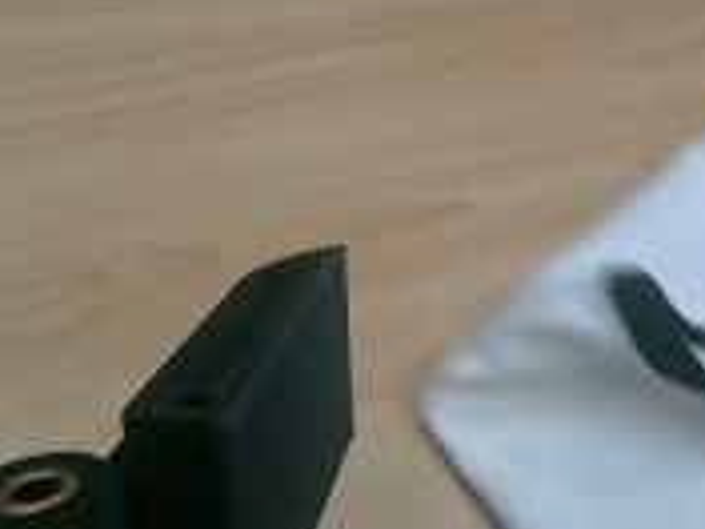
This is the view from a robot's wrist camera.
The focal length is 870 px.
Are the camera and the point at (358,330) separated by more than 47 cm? No
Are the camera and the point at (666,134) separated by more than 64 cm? No
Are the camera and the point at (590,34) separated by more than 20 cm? Yes
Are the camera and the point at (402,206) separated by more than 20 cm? Yes
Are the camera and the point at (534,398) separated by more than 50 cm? No
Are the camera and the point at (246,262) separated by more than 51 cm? No
